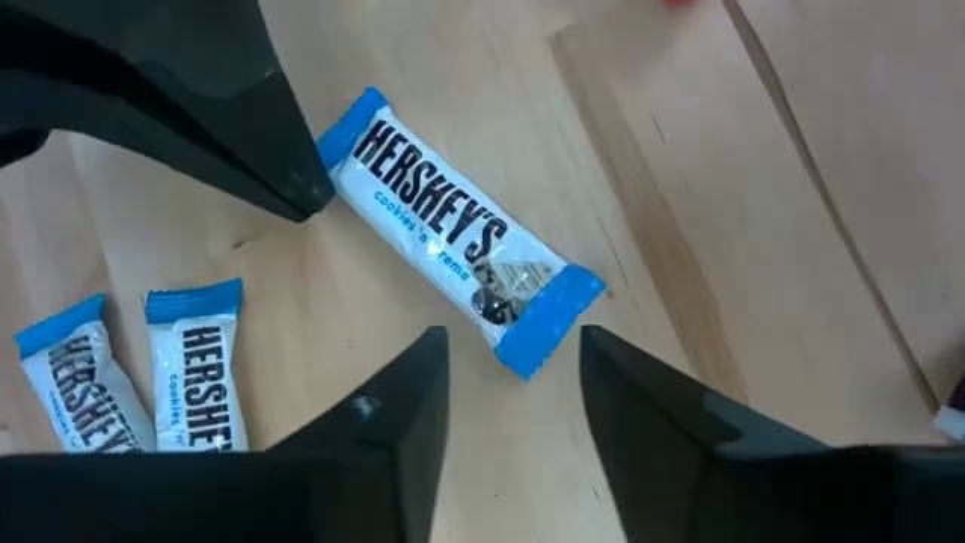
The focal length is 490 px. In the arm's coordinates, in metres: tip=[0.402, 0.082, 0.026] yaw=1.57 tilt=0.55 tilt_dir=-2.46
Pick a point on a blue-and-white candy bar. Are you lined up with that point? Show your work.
Blue-and-white candy bar: pixel (454, 233)
Going straight down, the gripper lands at: (548, 345)
Gap right in the picture ≈ -0.025 m
Gap up in the picture ≈ 0.029 m
Picture right, in the arm's axes = (cos(yaw), sin(yaw)) = (cos(1.57), sin(1.57)) = (0.001, 1.000)
Picture up, in the arm's axes = (-sin(yaw), cos(yaw)) = (-1.000, 0.001)
Move = gap right · picture right + gap up · picture up = -0.025 · (0.001, 1.000) + 0.029 · (-1.000, 0.001) = (-0.029, -0.025) m
Goal = tip + move = (0.402, 0.082) + (-0.029, -0.025) = (0.373, 0.057) m
Length of the move = √((-0.029)² + (-0.025)²) = 0.038 m
Lined up (within 0.02 m)? 0.038 ≥ 0.02, so no
